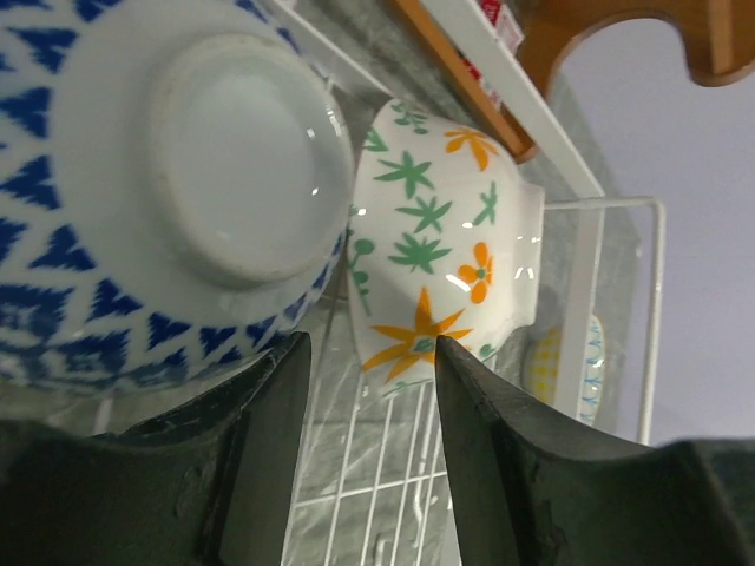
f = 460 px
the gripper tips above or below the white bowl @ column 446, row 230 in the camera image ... Below
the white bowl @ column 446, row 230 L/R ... Right
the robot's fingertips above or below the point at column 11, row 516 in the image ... Above
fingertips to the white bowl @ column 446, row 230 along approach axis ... 24 mm
